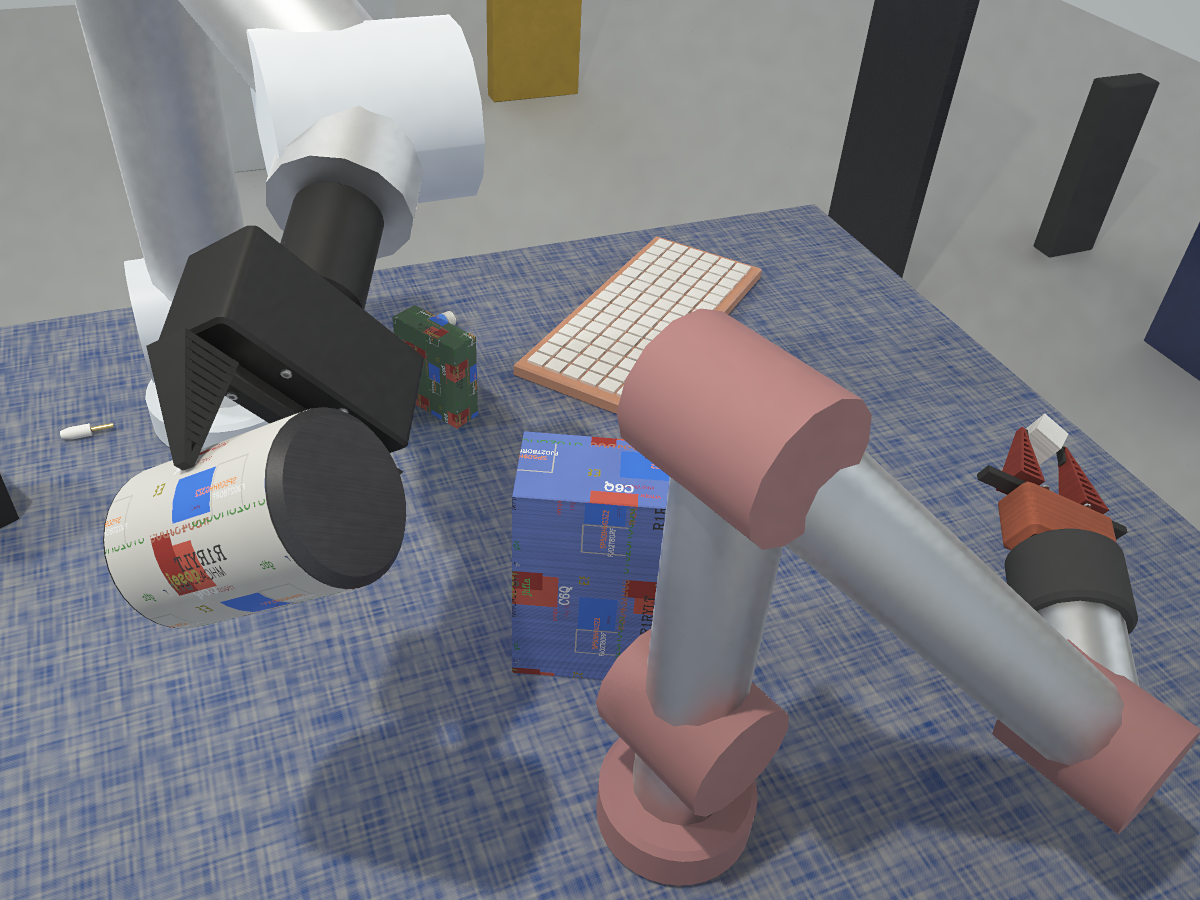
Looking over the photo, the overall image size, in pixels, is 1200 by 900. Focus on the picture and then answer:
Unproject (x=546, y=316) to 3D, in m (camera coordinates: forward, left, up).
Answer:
(1.056, 0.055, 0.137)

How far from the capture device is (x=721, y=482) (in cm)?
40.3

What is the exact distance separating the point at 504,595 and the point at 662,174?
2.94 metres

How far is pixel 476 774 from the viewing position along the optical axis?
2.128 ft

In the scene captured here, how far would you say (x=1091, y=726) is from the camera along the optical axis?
1.743ft

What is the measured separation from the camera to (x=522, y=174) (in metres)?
3.44

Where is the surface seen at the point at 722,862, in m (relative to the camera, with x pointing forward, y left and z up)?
(0.593, -0.070, -0.237)

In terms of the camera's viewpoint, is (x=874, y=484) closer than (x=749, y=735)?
Yes

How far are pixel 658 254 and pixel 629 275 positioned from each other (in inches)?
2.29

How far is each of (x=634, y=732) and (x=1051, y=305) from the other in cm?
280.4

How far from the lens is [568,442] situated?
0.64 meters

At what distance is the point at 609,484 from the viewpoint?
2.019ft

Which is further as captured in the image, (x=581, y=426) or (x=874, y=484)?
(x=581, y=426)

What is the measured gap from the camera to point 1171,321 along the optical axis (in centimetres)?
276.0

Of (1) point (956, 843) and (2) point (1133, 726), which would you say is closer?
(2) point (1133, 726)

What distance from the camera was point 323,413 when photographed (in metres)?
0.41

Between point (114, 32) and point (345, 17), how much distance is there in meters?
0.18

